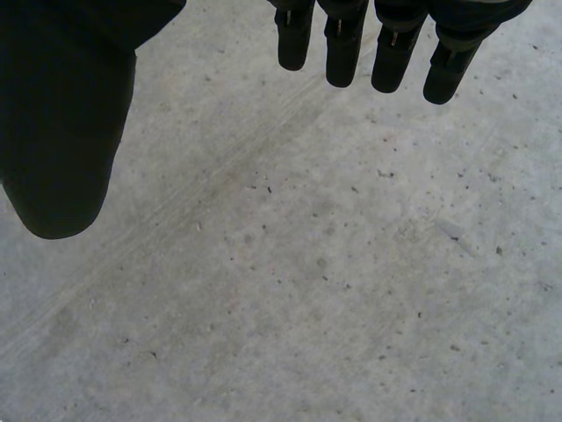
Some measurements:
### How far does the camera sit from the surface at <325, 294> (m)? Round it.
~0.46 meters.

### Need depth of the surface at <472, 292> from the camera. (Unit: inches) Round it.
~18 inches.

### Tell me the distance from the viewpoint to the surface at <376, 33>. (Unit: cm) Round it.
~61 centimeters.

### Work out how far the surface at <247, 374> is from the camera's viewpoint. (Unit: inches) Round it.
~17 inches.

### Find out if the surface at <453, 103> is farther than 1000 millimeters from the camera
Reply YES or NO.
NO.

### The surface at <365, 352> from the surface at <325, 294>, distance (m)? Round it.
~0.09 meters.

